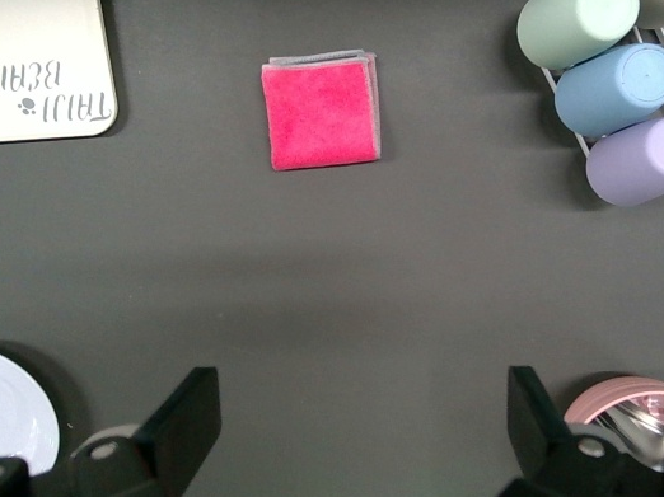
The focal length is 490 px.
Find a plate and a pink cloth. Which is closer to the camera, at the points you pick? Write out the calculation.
Plate: at (17, 421), depth ≈ 60.2 cm
Pink cloth: at (322, 97), depth ≈ 53.3 cm
Comparison: 53.3 < 60.2
Answer: pink cloth
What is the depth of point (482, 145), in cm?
55.5
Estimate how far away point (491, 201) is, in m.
0.57
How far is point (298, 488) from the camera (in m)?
0.64
